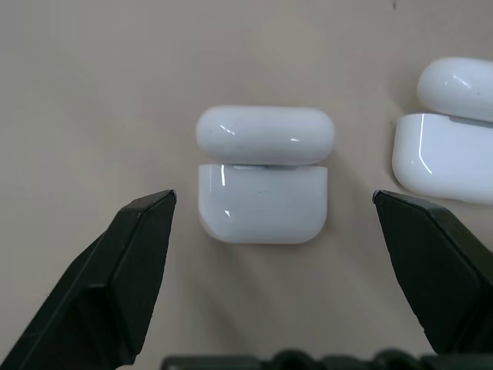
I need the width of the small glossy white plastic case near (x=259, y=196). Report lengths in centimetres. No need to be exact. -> 5 centimetres
